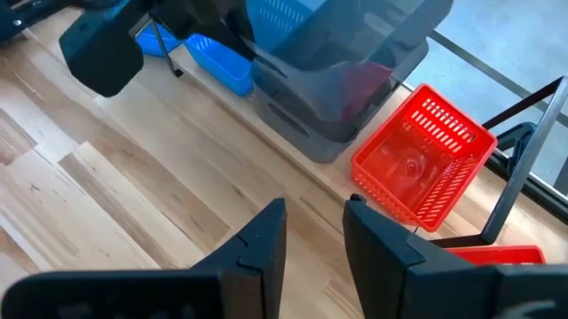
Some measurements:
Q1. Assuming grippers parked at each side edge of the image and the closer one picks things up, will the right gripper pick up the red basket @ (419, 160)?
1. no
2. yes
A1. 2

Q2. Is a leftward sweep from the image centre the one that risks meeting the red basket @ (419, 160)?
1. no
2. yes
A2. 1

